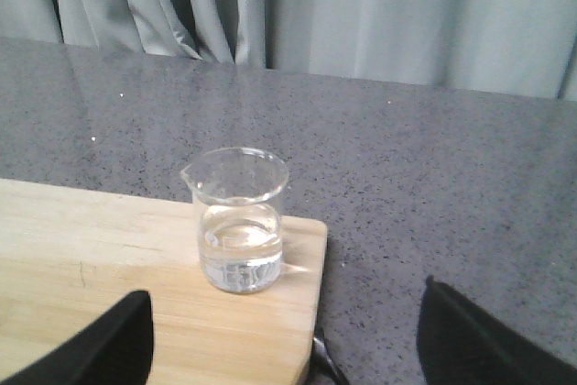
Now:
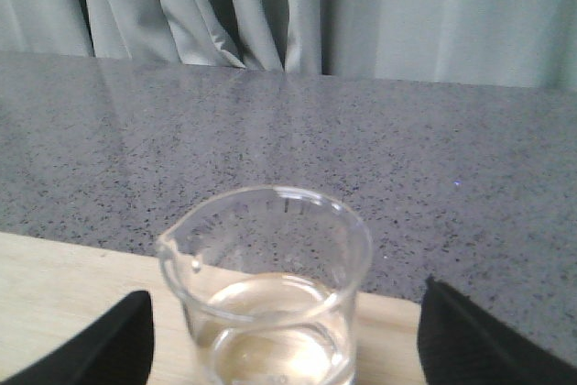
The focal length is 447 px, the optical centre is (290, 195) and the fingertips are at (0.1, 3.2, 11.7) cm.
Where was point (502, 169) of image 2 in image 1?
[390, 145]
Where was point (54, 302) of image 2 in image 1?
[95, 224]
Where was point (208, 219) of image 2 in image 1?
[203, 165]
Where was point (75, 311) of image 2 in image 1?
[110, 228]
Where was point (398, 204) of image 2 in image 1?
[318, 168]
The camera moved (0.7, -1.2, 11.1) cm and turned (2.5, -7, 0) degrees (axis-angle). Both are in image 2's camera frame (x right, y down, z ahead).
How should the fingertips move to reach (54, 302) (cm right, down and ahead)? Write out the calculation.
In image 1: (95, 224)
Lens distortion: small
With the camera's turn undone = (95, 224) rotated by (-2.5, 7, 0) degrees = (156, 242)
Disparity in x = 156 - 54 = 102 px
Pixels from centre = 156 - 290 = -134 px
Depth = (focal length * move right - pixels from centre * move ahead) / disparity = (447 * 0.7 - (-134) * 11.1) / 102 = (312.9 - (-1487.4)) / 102 = 1800.3 / 102 = 17.6 cm
Right of the camera = (x - centre x) * depth / focal length = (54 - 290) * 17.6 / 447 = -9.3 cm
Down from the camera = (y - centre y) * depth / focal length = (302 - 195) * 17.6 / 447 = 4.2 cm
From the fingertips = (right, down, depth) - fingertips = (-9.3, 4.2, 17.6) - (0.1, 3.2, 11.7) = (-9.4, 1.0, 5.9) cm
Between the fingers? no
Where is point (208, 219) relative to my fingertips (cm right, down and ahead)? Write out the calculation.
In image 1: (203, 165)
Lens distortion: small
With the camera's turn undone = (203, 165) rotated by (-2.5, 7, 0) degrees = (259, 185)
Disparity in x = 259 - 208 = 51 px
Pixels from centre = 259 - 290 = -31 px
Depth = (focal length * move right - pixels from centre * move ahead) / disparity = (447 * 0.7 - (-31) * 11.1) / 51 = (312.9 - (-344.1)) / 51 = 657 / 51 = 12.9 cm
Right of the camera = (x - centre x) * depth / focal length = (208 - 290) * 12.9 / 447 = -2.4 cm
Down from the camera = (y - centre y) * depth / focal length = (219 - 195) * 12.9 / 447 = 0.7 cm
From the fingertips = (right, down, depth) - fingertips = (-2.4, 0.7, 12.9) - (0.1, 3.2, 11.7) = (-2.5, -2.5, 1.2) cm
Between the fingers? no
